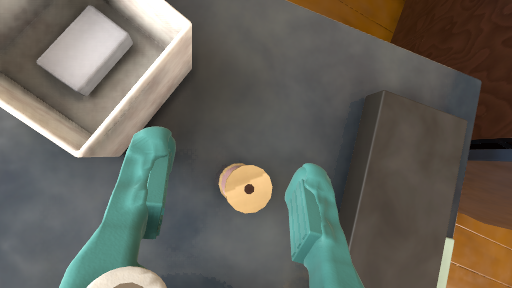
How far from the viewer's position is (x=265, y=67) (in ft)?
0.72

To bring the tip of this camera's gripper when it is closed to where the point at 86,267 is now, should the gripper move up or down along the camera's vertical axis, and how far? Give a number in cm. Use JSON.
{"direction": "down", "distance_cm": 1.7}

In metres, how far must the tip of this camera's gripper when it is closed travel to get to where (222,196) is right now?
0.09

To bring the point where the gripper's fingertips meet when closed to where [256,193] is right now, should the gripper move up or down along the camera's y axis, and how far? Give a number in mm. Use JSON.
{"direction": "down", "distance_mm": 20}

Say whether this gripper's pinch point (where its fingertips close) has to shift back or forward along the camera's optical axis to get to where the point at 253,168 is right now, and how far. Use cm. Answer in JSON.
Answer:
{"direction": "forward", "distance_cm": 4.9}

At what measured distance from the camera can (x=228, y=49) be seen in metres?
0.21

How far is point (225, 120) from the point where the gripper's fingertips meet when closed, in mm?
94

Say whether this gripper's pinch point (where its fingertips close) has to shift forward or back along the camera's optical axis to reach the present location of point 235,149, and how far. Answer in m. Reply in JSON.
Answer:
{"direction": "forward", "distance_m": 0.090}

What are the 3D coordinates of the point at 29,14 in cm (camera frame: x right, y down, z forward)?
(-14.5, -8.3, 17.6)

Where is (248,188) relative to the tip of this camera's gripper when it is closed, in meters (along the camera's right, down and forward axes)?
(0.005, 0.017, 0.048)

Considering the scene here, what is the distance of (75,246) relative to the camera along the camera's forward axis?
0.607 feet

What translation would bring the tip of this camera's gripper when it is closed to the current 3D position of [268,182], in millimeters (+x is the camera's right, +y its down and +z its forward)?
(17, 14, 51)

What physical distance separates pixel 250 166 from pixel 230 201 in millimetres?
25

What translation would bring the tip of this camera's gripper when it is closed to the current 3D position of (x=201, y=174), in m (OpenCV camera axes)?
(-0.031, 0.012, 0.083)

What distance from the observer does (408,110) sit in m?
0.22

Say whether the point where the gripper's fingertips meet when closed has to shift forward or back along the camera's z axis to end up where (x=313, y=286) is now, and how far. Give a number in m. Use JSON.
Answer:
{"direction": "back", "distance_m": 0.036}

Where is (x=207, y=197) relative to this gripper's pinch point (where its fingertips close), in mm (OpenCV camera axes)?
(-27, 29, 84)

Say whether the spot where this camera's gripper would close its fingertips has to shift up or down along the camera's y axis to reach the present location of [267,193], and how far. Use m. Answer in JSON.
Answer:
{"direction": "down", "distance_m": 0.021}

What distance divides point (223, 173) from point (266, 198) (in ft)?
0.15

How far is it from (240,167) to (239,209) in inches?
1.01
